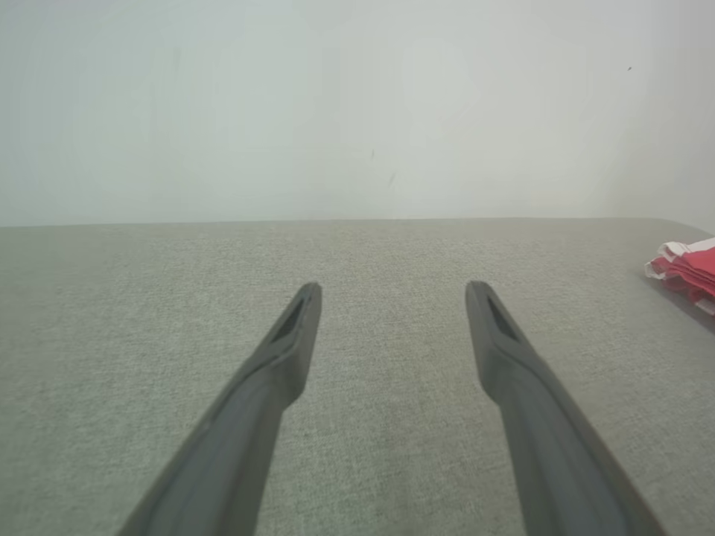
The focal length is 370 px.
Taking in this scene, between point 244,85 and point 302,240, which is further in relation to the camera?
point 244,85

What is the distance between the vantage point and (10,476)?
13.6cm

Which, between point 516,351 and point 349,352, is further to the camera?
point 349,352

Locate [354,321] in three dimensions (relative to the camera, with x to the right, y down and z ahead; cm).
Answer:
(-0.2, 3.3, 22.5)

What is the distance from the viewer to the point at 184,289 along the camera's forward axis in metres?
0.243

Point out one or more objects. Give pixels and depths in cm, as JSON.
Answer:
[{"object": "white wall", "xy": [358, 112], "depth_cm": 48.9}]

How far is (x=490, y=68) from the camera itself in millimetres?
498

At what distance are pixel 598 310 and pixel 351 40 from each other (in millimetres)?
410

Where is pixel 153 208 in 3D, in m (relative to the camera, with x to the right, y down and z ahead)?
(-0.265, -0.078, 0.490)

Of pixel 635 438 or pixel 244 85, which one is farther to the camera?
pixel 244 85

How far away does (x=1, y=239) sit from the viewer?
1.017 feet

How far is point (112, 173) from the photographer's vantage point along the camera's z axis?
460 mm

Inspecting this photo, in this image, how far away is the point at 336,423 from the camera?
0.163m

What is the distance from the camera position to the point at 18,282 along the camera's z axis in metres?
0.245

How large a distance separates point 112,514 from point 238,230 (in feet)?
0.819

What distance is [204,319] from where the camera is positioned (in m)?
0.219

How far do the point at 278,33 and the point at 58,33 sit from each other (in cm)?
22.5

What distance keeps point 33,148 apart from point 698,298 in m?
0.697
